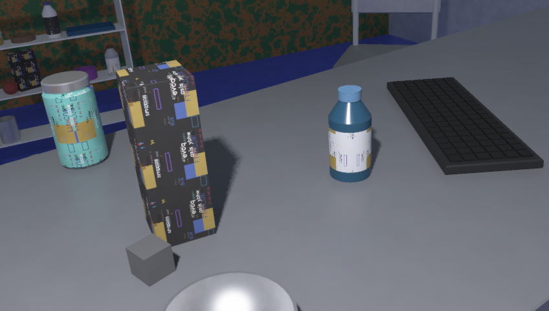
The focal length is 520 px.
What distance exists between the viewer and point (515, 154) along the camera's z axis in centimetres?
70.3

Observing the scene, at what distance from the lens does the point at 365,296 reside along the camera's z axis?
50.2 cm

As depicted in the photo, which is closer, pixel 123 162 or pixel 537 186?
pixel 537 186

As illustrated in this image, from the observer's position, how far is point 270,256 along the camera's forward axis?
0.567 meters

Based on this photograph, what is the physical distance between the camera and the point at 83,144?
77.3 centimetres

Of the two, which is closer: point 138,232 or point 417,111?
point 138,232

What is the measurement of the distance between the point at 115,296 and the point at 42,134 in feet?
7.216

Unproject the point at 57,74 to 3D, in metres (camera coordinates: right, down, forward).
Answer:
(-0.322, -0.121, 0.778)

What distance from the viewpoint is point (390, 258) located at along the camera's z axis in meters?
0.551

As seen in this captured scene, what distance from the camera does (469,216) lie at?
2.003 ft

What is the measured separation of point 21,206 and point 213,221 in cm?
28.6

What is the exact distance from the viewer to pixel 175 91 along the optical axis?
0.528 m

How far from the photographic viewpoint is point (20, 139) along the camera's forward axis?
245.6 centimetres

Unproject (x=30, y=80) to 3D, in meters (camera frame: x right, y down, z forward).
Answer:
(-1.123, -0.344, 2.409)

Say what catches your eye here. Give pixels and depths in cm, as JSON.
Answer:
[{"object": "bottle", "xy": [349, 137], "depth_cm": 67.1}, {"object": "jar", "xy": [74, 119], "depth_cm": 75.4}, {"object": "block", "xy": [151, 259], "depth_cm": 52.8}, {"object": "keyboard", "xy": [460, 128], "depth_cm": 79.0}]

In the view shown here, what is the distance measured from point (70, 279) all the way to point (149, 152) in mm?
161

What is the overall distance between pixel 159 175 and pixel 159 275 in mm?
103

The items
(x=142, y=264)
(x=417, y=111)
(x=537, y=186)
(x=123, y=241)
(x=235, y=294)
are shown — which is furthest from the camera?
(x=417, y=111)
